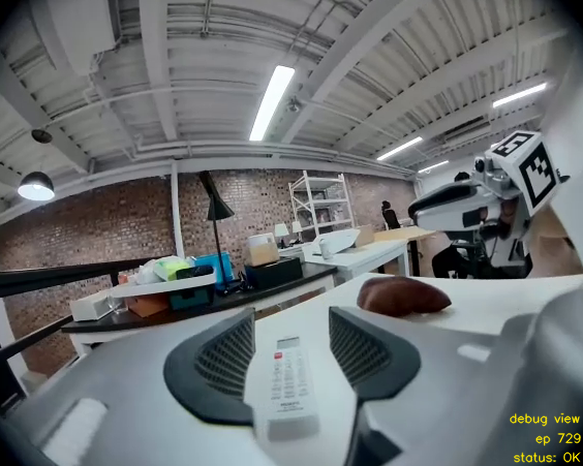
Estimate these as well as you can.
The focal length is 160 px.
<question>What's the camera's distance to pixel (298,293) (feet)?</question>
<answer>2.0</answer>
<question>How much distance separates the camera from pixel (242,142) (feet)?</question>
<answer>7.6</answer>
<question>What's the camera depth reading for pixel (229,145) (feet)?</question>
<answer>7.7</answer>
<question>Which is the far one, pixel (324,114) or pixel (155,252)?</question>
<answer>pixel (324,114)</answer>
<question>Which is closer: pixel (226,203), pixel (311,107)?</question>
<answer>pixel (311,107)</answer>
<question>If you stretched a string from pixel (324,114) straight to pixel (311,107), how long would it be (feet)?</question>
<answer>2.3</answer>
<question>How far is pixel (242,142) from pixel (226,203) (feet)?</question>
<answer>3.5</answer>
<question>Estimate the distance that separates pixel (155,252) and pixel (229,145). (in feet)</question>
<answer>7.1</answer>
